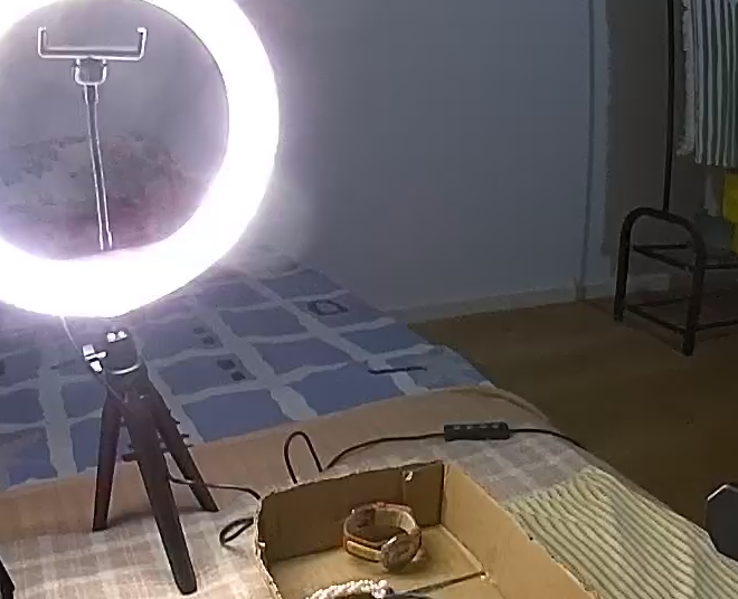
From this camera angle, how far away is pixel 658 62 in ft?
7.503

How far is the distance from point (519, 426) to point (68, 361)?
68.4 centimetres

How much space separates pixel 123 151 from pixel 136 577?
2.846ft

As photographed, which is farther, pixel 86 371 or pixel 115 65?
pixel 86 371

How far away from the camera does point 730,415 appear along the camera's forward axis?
152.9 cm

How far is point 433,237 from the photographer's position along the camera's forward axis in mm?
2105

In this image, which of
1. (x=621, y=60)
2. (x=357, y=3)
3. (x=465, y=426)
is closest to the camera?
(x=465, y=426)

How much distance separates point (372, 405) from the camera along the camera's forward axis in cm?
80.1

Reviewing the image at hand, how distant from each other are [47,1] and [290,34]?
1.468m

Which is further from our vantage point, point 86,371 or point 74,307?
point 86,371

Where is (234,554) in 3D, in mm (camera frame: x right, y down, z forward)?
(-109, 206, 526)

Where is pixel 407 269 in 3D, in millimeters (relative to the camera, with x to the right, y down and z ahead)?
(117, -91, 2093)

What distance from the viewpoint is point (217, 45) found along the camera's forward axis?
0.449m

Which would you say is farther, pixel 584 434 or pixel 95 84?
pixel 584 434

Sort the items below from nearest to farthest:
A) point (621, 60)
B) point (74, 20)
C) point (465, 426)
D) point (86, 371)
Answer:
point (74, 20) → point (465, 426) → point (86, 371) → point (621, 60)

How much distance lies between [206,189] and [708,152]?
1906mm

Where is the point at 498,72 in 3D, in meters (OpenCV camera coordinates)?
(0.406, -0.715, 2.045)

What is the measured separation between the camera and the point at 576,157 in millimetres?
2241

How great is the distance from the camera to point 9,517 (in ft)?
1.851

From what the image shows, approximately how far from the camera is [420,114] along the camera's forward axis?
198.2 centimetres

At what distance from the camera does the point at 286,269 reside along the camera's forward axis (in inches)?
59.25

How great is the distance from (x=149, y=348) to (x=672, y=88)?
5.429 ft

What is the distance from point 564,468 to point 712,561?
0.612ft
